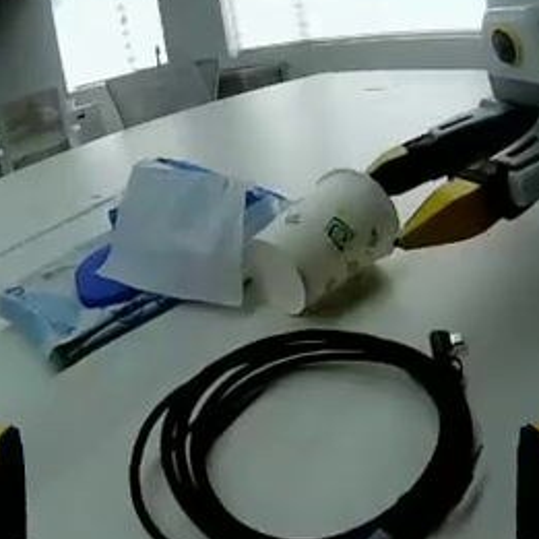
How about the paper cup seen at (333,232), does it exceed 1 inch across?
yes

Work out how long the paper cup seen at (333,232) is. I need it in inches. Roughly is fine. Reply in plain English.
The maximum extent of the paper cup seen at (333,232) is roughly 4 inches.

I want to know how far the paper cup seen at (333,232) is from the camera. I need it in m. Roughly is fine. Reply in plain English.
The paper cup seen at (333,232) sits 0.25 meters from the camera.

